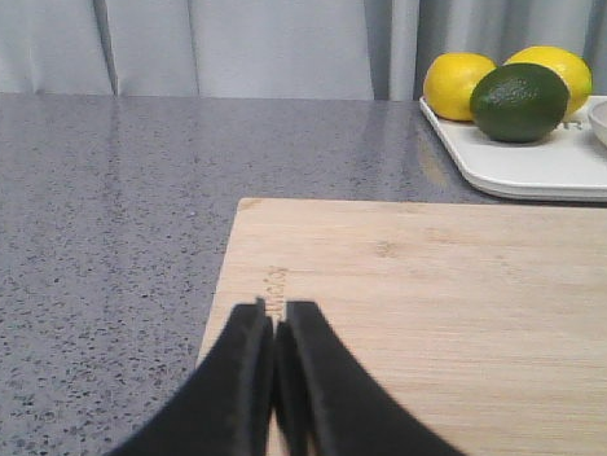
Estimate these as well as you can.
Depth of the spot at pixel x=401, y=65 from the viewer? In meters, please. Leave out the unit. 0.677
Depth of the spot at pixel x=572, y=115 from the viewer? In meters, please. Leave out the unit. 0.631
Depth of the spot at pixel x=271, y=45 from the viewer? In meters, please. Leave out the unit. 0.661
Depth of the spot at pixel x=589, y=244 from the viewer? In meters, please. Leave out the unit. 0.339
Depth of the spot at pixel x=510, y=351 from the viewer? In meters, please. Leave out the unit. 0.253
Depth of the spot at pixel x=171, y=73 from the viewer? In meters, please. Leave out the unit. 0.667
